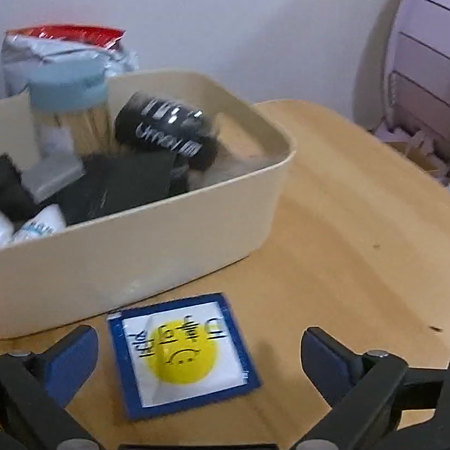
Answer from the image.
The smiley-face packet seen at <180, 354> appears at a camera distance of 6.9 inches.
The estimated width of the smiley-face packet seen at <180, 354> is 2.3 inches.
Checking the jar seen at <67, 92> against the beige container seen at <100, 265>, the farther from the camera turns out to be the jar.
